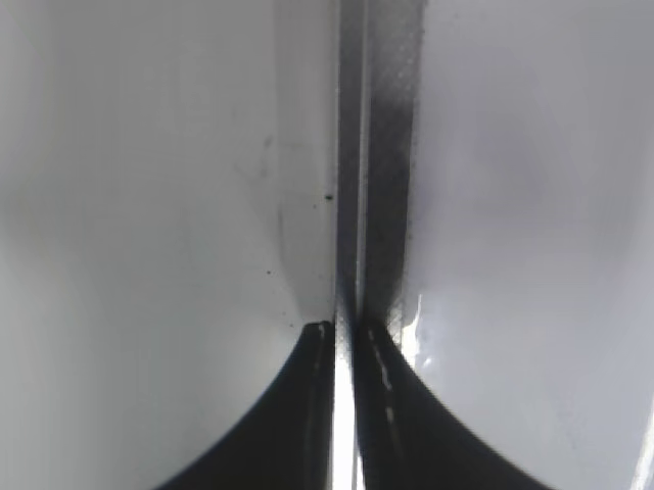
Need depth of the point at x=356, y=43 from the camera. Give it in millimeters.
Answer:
104 millimeters
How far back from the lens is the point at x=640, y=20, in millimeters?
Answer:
101 millimeters
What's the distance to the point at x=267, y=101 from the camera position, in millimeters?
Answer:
109 millimeters
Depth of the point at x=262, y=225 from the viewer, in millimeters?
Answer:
117 millimeters
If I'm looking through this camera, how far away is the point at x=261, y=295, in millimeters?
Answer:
123 millimeters
